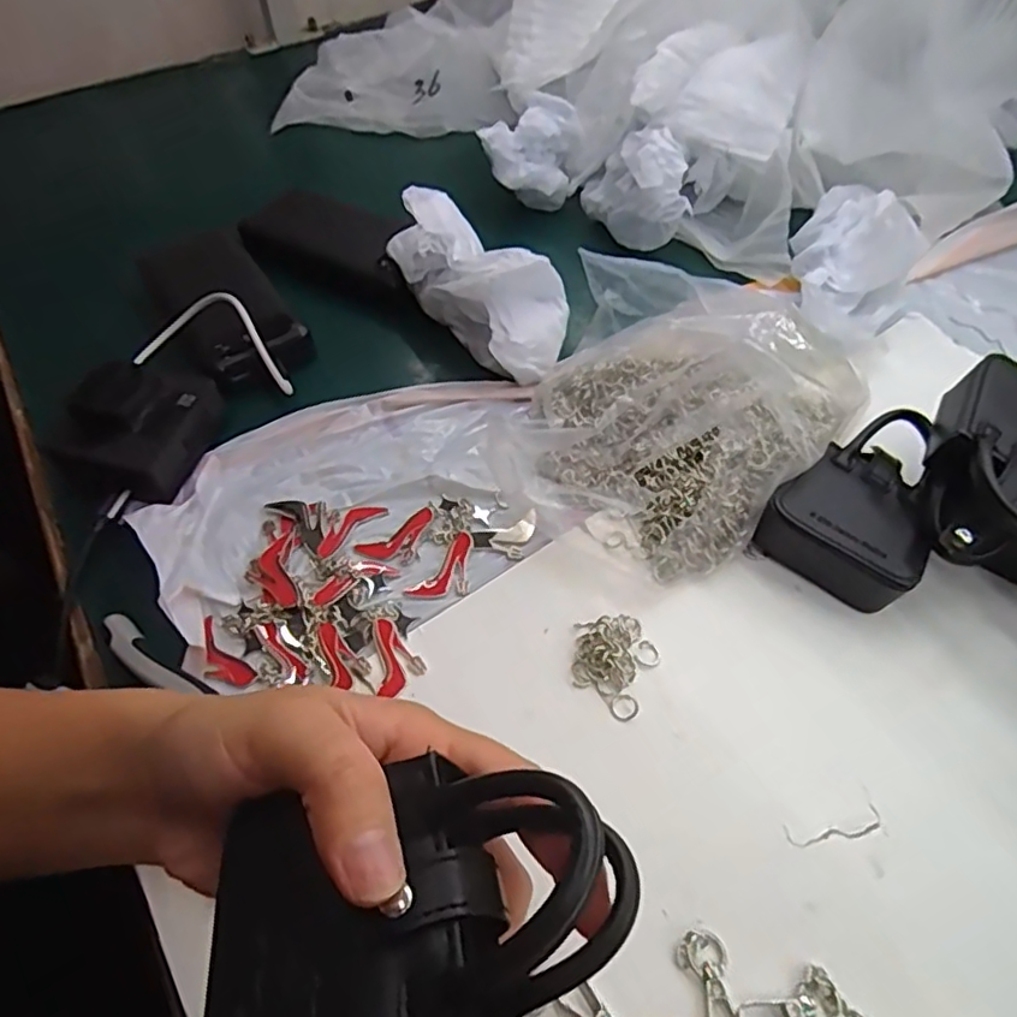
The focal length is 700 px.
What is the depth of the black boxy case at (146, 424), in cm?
40.6
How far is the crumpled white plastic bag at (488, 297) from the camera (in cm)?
45.4
